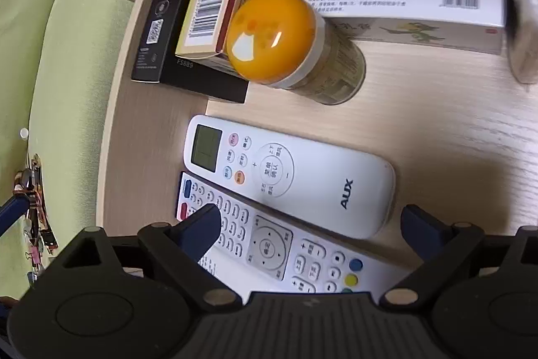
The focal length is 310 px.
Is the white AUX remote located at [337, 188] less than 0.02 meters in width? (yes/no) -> No.
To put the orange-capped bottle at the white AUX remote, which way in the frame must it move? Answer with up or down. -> Down.
